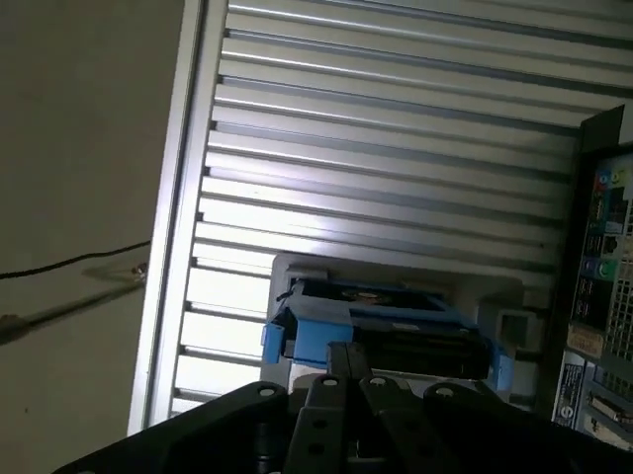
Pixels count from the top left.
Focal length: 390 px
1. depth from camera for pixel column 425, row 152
Around 0.332 m.
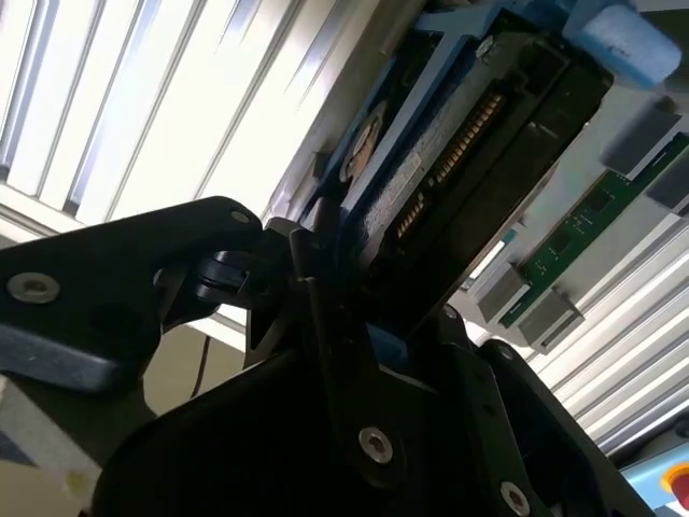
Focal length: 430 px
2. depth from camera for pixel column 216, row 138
Around 0.234 m.
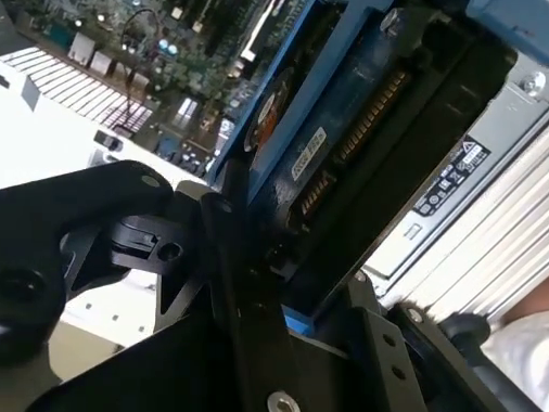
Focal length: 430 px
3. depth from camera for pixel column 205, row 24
Around 0.384 m.
